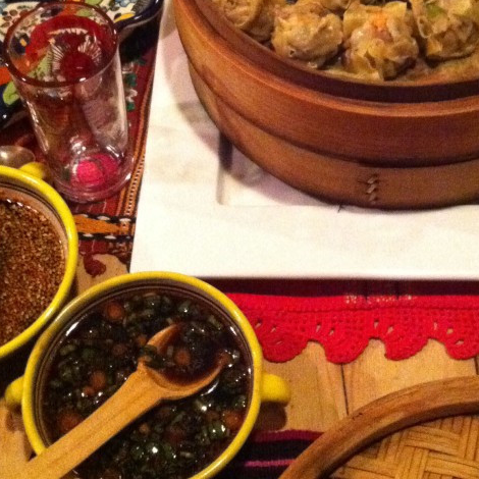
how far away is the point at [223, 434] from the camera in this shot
It's about 66.8 centimetres away.
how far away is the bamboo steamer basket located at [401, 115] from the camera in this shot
It's about 68.9 centimetres away.
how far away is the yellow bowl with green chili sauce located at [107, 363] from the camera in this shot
It's about 69.4 centimetres away.
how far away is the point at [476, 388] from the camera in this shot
It's about 63.2 centimetres away.
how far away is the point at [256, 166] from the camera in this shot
It's about 80.6 centimetres away.
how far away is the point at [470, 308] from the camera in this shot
It's about 75.7 centimetres away.
